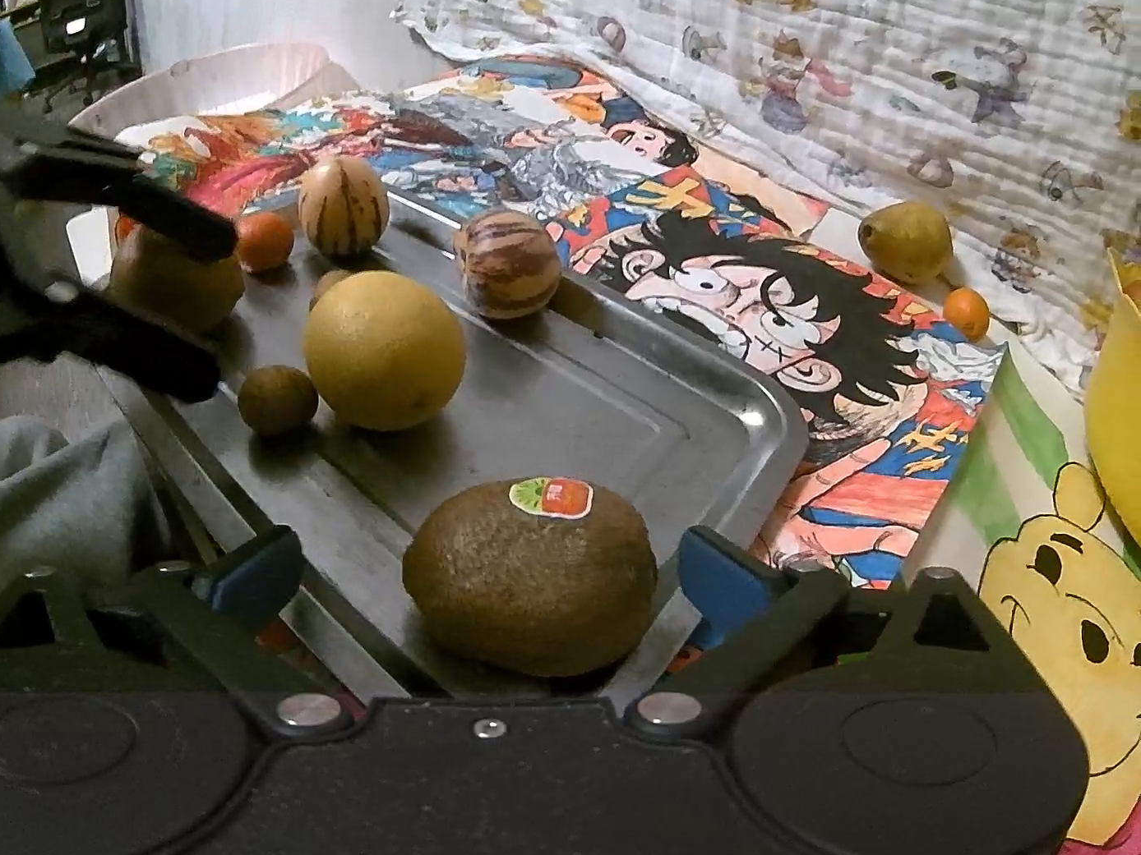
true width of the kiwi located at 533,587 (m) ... 0.065
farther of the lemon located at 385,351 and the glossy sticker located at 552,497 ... lemon
